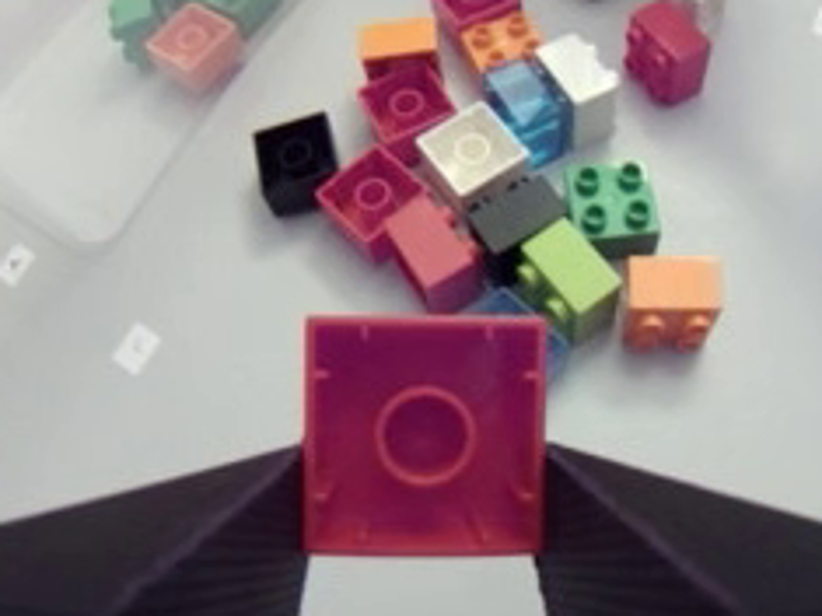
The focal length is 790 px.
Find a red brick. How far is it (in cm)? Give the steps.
Pixel: (424, 425)
Edges: (302, 435), (543, 435)
Size in the image = 543 - 302 = 241 px
Actual size ≈ 3.2 cm
Distance = focal length * actual size / size in the image = 790 * 3.2 / 241 = 10.5 cm
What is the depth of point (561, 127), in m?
0.304
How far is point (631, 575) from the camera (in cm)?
6.5
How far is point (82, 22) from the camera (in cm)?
25.1
